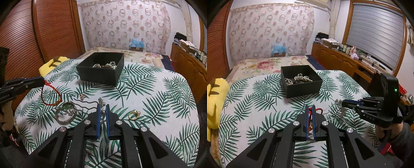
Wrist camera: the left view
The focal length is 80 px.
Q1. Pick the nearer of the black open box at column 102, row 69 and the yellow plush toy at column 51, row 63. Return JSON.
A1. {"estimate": "black open box"}

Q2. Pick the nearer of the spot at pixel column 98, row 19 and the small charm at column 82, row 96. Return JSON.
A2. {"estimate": "small charm at column 82, row 96"}

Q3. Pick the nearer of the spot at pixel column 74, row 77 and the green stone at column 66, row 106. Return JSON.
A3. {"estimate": "green stone at column 66, row 106"}

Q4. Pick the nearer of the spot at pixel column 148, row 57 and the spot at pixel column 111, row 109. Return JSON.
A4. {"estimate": "spot at pixel column 111, row 109"}

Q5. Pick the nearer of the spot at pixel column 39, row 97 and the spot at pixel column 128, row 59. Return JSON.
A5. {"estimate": "spot at pixel column 39, row 97"}

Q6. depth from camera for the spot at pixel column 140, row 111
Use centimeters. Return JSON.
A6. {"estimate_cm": 16.0}

